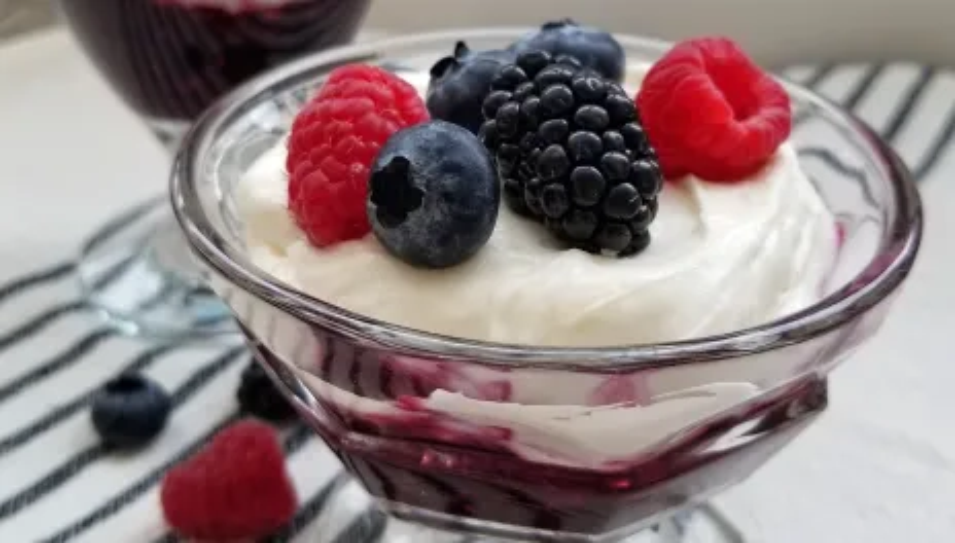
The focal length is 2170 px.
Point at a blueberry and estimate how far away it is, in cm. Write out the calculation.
Location: (433, 194)
Edges: (431, 266), (435, 122)
Span in the image = √((435 − 431)² + (266 − 122)²) = 144 px
Real span ≈ 1.7 cm
Depth = focal length × real span ÷ span in the image = 2170 × 1.7 ÷ 144 = 25.6 cm
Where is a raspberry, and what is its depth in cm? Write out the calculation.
Location: (344, 149)
Edges: (307, 235), (379, 68)
Span in the image = √((379 − 307)² + (235 − 68)²) = 182 px
Real span ≈ 2.3 cm
Depth = focal length × real span ÷ span in the image = 2170 × 2.3 ÷ 182 = 27.4 cm
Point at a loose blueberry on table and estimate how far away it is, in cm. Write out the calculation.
Location: (130, 410)
Edges: (95, 428), (167, 393)
Span in the image = √((167 − 95)² + (428 − 393)²) = 80 px
Real span ≈ 1.2 cm
Depth = focal length × real span ÷ span in the image = 2170 × 1.2 ÷ 80 = 32.5 cm
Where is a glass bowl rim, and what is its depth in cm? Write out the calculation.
Location: (536, 354)
Edges: (171, 200), (894, 286)
Span in the image = √((894 − 171)² + (286 − 200)²) = 728 px
Real span ≈ 8.8 cm
Depth = focal length × real span ÷ span in the image = 2170 × 8.8 ÷ 728 = 26.2 cm
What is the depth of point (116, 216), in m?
0.412
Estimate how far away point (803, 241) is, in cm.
27.9
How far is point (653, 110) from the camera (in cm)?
28.5
